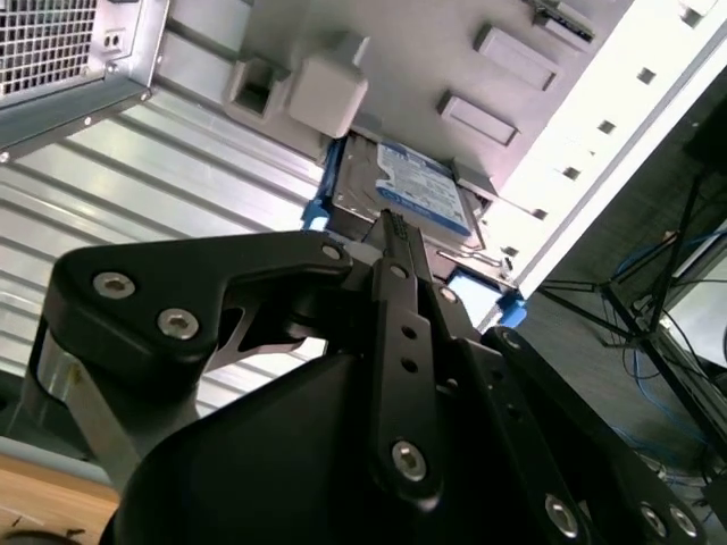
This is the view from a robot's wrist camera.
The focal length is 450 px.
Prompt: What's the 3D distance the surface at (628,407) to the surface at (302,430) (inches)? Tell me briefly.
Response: About 75.1 inches, straight-line.

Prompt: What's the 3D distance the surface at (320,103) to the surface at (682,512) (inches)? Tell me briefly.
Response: About 6.9 inches, straight-line.

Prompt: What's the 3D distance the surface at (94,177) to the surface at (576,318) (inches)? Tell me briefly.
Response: About 55.8 inches, straight-line.

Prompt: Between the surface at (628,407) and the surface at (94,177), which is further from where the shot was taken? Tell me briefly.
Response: Looks like the surface at (628,407).

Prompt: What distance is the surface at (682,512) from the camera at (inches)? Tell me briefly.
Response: 3.2 inches from the camera.

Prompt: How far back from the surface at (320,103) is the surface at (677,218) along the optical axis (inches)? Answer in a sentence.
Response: The surface at (677,218) is 40.8 inches farther back.

